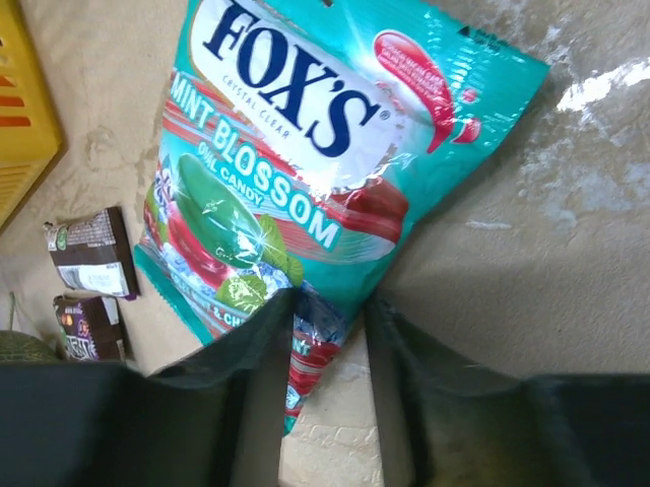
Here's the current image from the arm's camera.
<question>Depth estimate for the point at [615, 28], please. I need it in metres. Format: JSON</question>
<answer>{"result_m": 0.091}</answer>
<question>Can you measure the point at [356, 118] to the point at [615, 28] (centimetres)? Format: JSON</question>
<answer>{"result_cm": 6.3}</answer>
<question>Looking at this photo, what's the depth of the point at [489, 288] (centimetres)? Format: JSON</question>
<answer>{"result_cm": 12.3}</answer>
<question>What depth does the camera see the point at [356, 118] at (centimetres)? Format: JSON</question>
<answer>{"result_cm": 10.8}</answer>
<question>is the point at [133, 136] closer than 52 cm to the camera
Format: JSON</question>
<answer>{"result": true}</answer>
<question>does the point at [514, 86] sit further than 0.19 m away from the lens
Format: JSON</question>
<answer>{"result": false}</answer>
